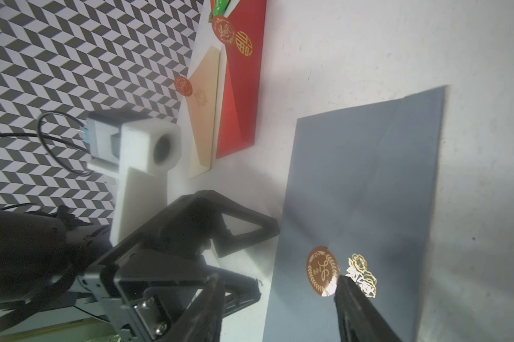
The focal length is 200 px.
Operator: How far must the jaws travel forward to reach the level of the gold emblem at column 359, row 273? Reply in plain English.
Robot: Only counting the approach direction, the gold emblem at column 359, row 273 is forward of the fingertip plane by 1.9 centimetres.
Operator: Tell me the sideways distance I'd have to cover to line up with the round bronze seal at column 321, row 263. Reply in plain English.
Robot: Lining my fingers up with the round bronze seal at column 321, row 263 takes a sideways move of 3.6 centimetres to the right.
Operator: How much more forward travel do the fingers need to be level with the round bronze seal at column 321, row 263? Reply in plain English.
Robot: The round bronze seal at column 321, row 263 lies ahead of the gripper tips, along the gripper axis, by 3.6 centimetres.
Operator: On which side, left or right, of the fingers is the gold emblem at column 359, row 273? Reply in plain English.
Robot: The gold emblem at column 359, row 273 is positioned to the gripper's right.
